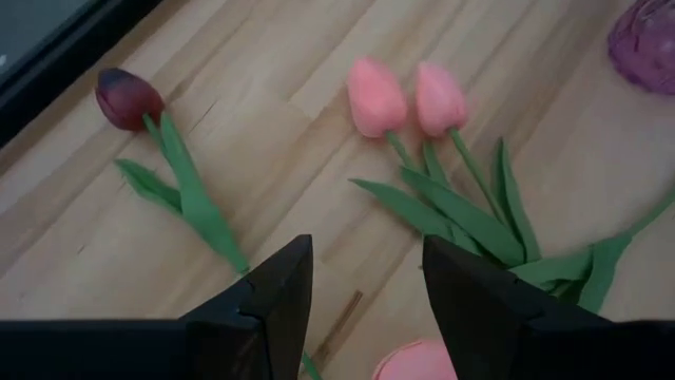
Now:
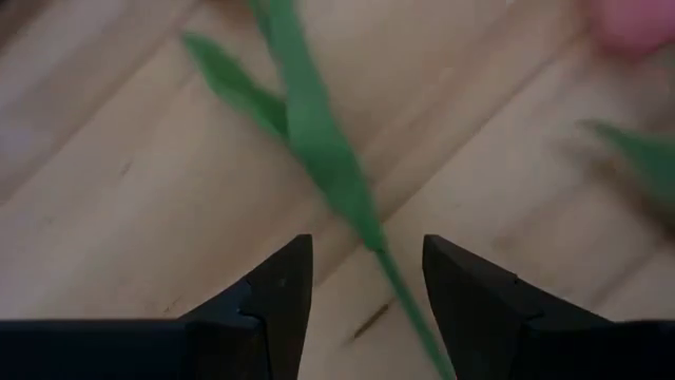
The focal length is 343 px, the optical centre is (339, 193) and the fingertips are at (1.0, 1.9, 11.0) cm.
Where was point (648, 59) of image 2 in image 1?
[386, 141]
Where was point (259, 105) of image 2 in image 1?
[167, 198]
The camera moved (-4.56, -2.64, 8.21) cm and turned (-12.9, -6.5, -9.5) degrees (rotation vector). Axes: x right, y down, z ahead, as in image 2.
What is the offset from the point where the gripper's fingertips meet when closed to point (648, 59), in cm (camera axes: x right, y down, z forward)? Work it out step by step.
In image 1: (386, 141)
Lens distortion: small
Without the rotation = (386, 141) rotated by (12.9, 6.5, 9.5) degrees = (446, 69)
Shift in x = 446 - 648 = -202 px
Pixels from centre = 446 - 339 = 107 px
Depth = (focal length · move right - pixels from centre · move ahead) / shift = (343 · (-4.56) - 107 · 8.21) / (-202) = (-1564.08 - 878.47) / (-202) = -2442.55 / (-202) = 12.1 cm
Right of the camera = (x - centre x) · depth / focal length = (648 - 339) · 12.1 / 343 = 10.9 cm
Down from the camera = (y - centre y) · depth / focal length = (59 - 193) · 12.1 / 343 = -4.7 cm
Offset = (right, down, depth) - fingertips = (10.9, -4.7, 12.1) - (1.0, 1.9, 11.0) = (9.9, -6.6, 1.1) cm
Would the fingertips close on that exact spot? no
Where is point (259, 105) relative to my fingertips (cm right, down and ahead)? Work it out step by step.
In image 1: (167, 198)
Lens distortion: small
Without the rotation = (167, 198) rotated by (12.9, 6.5, 9.5) degrees = (217, 96)
Shift in x = 217 - 259 = -42 px
Pixels from centre = 217 - 339 = -122 px
Depth = (focal length · move right - pixels from centre · move ahead) / shift = (343 · (-4.56) - (-122) · 8.21) / (-42) = (-1564.08 - (-1001.62)) / (-42) = -562.46 / (-42) = 13.4 cm
Right of the camera = (x - centre x) · depth / focal length = (259 - 339) · 13.4 / 343 = -3.1 cm
Down from the camera = (y - centre y) · depth / focal length = (105 - 193) · 13.4 / 343 = -3.4 cm
Offset = (right, down, depth) - fingertips = (-3.1, -3.4, 13.4) - (1.0, 1.9, 11.0) = (-4.1, -5.3, 2.4) cm
Would the fingertips close on that exact spot? no
